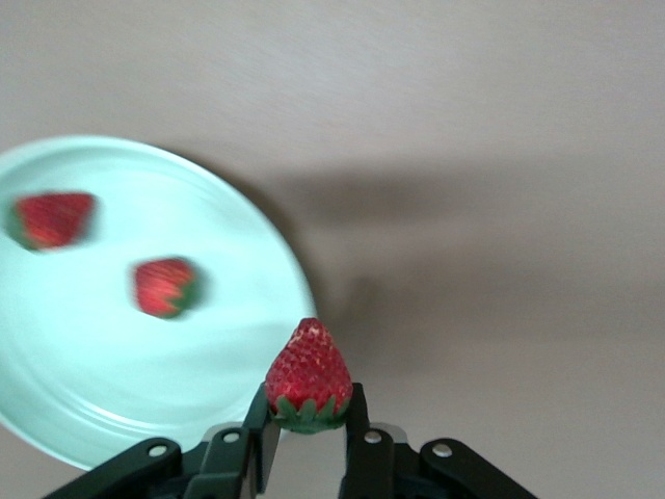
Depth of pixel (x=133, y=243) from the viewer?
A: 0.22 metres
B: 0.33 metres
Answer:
A
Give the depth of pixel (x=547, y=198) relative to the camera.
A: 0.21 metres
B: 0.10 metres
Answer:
A
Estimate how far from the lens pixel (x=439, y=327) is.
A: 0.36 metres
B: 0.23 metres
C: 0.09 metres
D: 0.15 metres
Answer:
B
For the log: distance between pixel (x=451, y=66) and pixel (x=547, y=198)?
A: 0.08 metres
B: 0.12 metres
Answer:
A
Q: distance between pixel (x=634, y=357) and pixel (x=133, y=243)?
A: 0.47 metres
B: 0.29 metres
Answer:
B
